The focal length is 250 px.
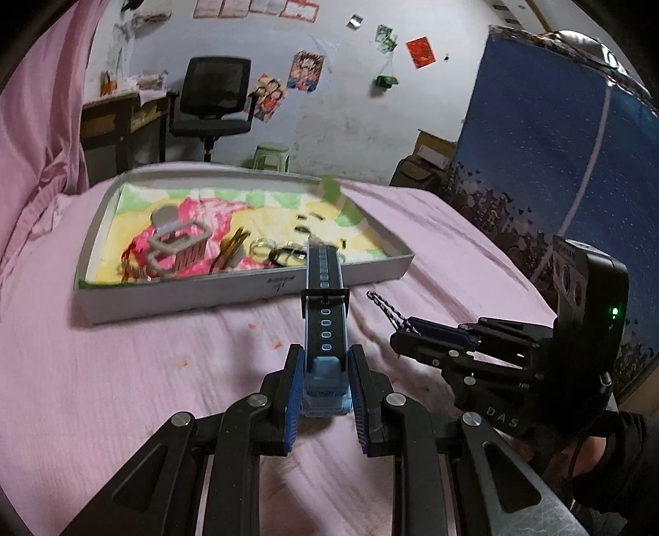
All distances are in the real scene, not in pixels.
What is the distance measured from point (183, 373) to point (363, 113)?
247.6 cm

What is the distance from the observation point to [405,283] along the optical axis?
0.305 metres

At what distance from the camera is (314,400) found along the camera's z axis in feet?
0.388

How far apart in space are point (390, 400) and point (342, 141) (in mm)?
2425

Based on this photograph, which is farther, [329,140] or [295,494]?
[329,140]

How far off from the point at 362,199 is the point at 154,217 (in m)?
0.426

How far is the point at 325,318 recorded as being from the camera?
126 mm

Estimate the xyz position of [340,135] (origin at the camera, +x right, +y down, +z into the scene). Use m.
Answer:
(0.139, -1.388, 2.011)

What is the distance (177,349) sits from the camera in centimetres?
14.8

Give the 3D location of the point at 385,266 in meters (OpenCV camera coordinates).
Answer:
(0.066, -0.023, 0.271)

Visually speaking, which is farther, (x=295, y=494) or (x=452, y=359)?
(x=452, y=359)

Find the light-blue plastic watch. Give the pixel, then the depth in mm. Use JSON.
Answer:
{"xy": [325, 383], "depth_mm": 111}

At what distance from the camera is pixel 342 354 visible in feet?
0.374

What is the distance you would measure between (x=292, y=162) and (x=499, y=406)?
228.5 cm

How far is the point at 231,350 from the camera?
16.4 centimetres

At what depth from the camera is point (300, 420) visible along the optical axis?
0.141 m

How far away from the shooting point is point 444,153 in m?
1.330

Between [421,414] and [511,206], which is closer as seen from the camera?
[421,414]
